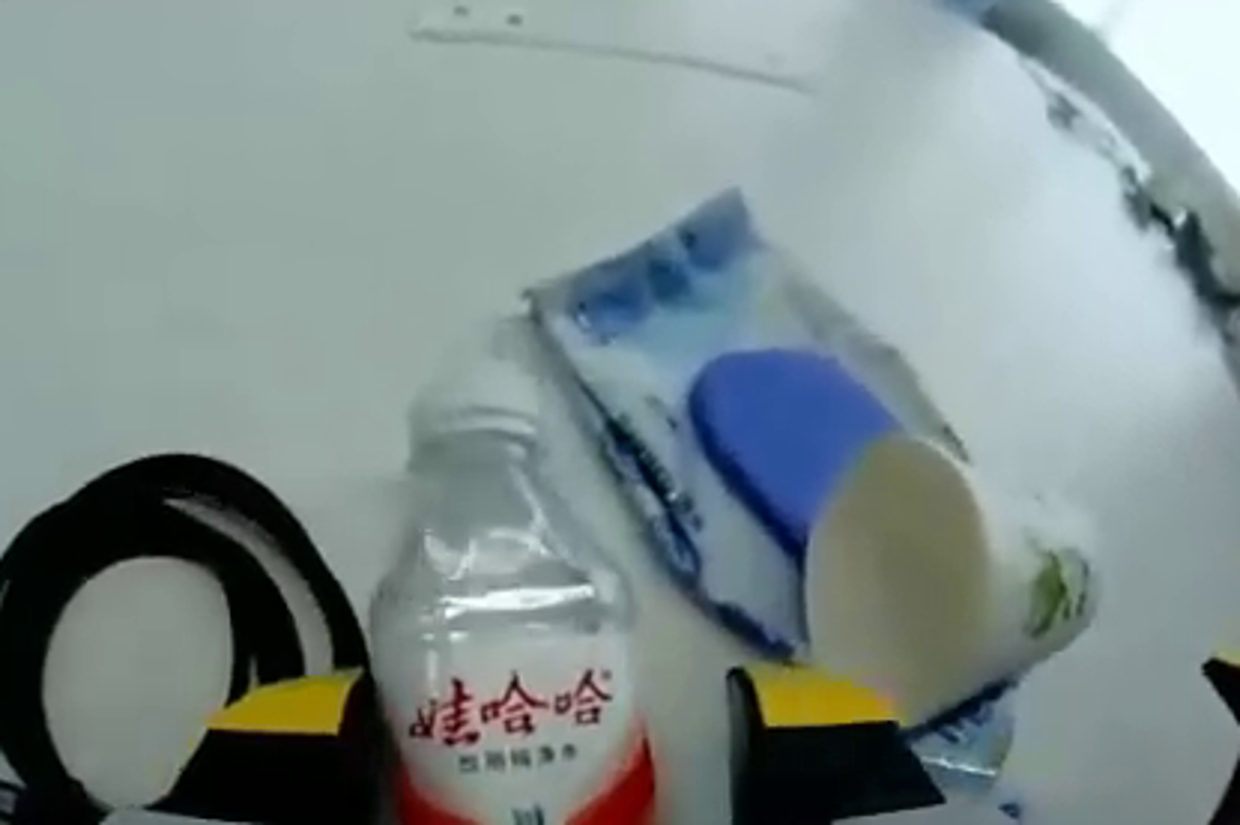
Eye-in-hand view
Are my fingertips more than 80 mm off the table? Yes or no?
No

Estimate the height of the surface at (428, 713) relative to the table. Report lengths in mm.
52

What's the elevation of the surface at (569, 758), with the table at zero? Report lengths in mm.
56

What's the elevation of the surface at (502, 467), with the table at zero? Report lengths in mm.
42

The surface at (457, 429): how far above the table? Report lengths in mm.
40

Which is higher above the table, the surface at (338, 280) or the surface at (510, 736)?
surface at (510, 736)

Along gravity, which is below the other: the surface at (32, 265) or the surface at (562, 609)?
surface at (32, 265)

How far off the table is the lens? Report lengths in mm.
165

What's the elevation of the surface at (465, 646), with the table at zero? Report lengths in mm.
54

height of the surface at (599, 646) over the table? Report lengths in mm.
55

